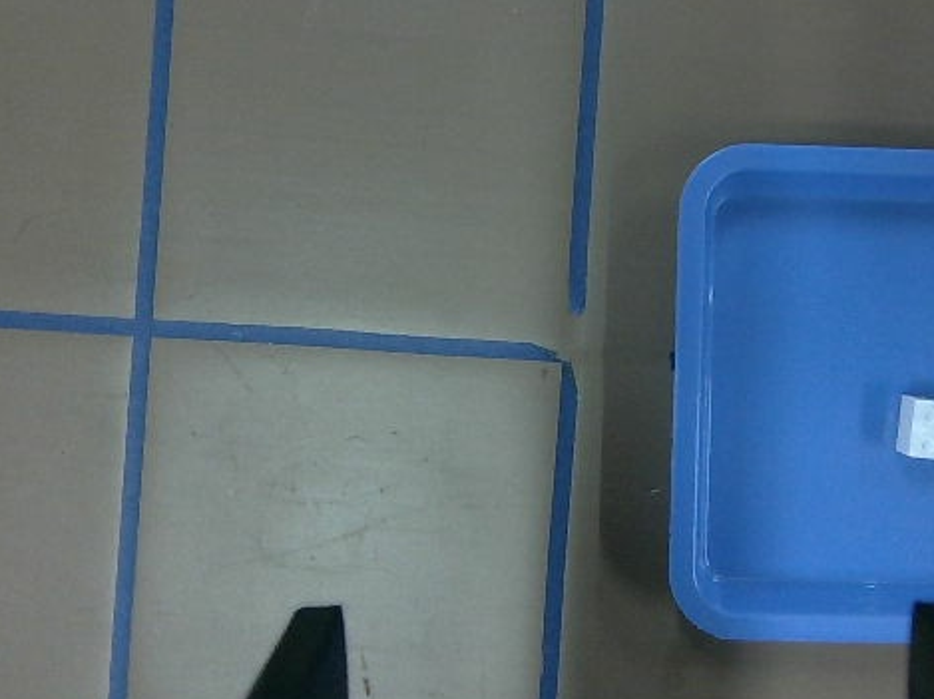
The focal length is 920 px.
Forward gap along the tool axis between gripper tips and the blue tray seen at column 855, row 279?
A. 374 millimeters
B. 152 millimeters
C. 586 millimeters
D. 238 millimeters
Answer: A. 374 millimeters
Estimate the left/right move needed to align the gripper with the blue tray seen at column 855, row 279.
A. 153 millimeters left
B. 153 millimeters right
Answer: B. 153 millimeters right
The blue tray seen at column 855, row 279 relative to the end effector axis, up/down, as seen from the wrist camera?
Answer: 17 millimeters up
